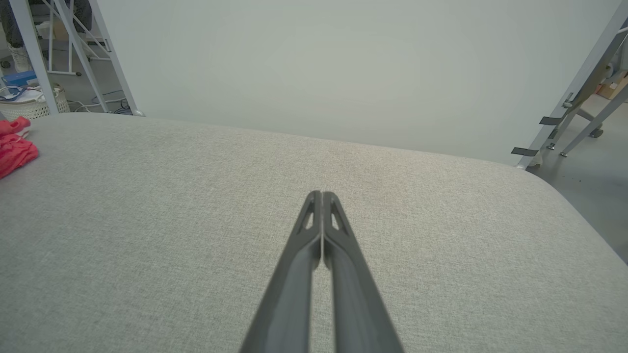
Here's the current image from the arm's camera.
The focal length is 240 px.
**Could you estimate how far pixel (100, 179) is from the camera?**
About 314 mm.

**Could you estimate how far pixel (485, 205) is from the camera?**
About 329 mm.

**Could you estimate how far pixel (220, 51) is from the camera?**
About 611 mm.

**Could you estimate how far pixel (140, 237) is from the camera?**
About 250 mm.

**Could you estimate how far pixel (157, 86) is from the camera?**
About 711 mm.

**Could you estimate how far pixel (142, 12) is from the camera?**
About 585 mm.

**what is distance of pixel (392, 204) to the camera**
About 312 mm.

